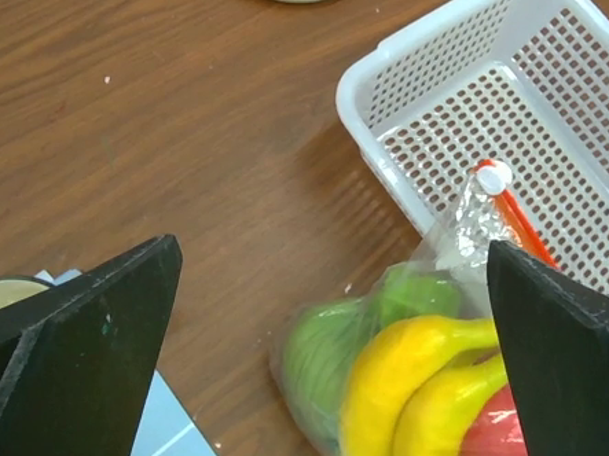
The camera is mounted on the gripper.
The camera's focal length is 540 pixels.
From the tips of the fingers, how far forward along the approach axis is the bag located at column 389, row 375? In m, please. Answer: 0.024
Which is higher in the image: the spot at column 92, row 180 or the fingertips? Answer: the spot at column 92, row 180
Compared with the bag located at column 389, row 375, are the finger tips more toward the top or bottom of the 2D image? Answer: top
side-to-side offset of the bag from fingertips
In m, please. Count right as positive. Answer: 0.024
